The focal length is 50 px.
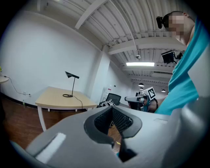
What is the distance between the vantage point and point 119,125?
0.234 feet

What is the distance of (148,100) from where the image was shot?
235 mm

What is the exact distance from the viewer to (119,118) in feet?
0.25

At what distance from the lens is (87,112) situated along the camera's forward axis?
76 millimetres

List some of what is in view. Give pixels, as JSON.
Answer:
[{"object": "small lamp", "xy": [72, 75]}]

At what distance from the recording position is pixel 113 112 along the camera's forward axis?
9.4cm

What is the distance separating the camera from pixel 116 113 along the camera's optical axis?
8.4 cm

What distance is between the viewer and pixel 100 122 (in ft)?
0.23

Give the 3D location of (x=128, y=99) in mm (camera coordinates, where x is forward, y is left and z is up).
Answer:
(282, -145, -109)

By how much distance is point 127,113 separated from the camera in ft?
0.22

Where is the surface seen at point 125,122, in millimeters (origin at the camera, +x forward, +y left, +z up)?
(61, -32, -62)
